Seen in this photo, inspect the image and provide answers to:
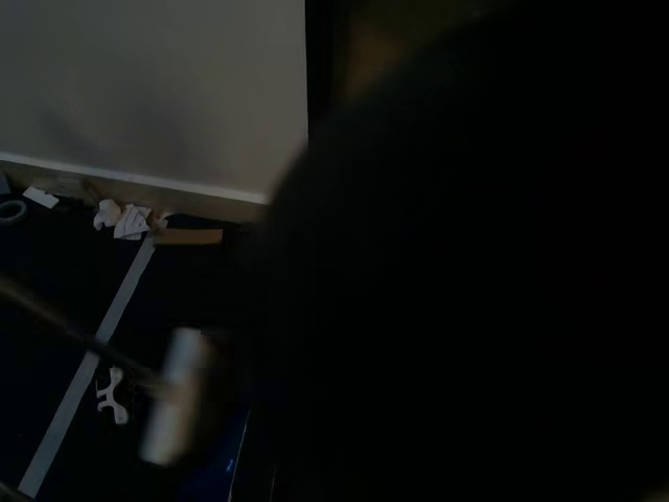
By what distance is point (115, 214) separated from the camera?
0.841m

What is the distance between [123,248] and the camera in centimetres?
82.5

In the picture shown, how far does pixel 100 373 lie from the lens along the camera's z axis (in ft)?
2.254

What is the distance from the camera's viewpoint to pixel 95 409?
658 millimetres

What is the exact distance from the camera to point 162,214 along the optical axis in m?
0.851

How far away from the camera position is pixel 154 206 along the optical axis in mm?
849

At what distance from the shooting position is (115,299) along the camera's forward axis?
76.6cm

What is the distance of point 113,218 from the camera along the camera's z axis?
839mm

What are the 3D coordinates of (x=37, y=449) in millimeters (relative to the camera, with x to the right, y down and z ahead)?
(-434, 306, 626)

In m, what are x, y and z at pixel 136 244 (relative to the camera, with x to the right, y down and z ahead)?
(-0.380, 0.001, 0.828)

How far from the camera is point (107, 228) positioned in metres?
0.843
